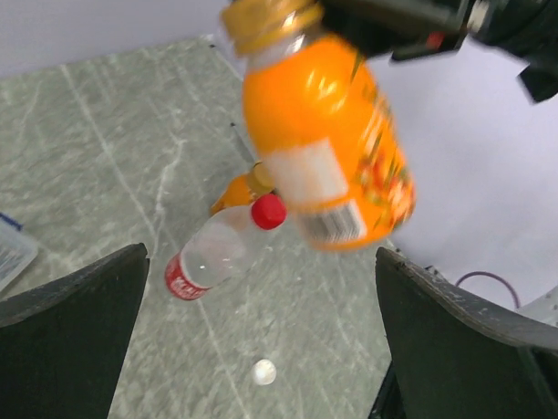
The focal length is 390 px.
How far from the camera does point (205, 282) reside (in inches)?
17.12

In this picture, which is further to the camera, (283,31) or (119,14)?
(119,14)

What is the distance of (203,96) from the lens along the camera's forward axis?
0.74 metres

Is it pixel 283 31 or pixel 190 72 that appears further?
pixel 190 72

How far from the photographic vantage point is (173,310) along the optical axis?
499mm

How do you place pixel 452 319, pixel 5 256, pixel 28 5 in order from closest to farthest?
pixel 452 319 → pixel 5 256 → pixel 28 5

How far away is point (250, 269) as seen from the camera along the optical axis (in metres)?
0.60

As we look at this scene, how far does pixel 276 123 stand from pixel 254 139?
1.6 cm

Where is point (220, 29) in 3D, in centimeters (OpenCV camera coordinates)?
(-13.2, -40.2, 87.6)

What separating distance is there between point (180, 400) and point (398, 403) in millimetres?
362

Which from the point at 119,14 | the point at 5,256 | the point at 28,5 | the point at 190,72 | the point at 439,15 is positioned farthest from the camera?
the point at 190,72

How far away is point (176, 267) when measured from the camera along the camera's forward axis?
44.2cm

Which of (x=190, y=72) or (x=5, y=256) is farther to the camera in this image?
(x=190, y=72)

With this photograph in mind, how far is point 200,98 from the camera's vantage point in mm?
732

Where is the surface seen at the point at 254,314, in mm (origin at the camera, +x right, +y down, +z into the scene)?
(-35, 150, 563)

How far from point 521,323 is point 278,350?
0.51 m

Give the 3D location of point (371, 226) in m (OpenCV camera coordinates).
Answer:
(0.040, 0.007, 0.169)

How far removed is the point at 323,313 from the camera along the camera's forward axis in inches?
25.03

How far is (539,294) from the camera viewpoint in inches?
30.78

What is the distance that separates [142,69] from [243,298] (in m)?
0.43

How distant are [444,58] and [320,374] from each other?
554 millimetres

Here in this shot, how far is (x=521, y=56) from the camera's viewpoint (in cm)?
20.3

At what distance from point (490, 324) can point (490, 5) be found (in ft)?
0.46
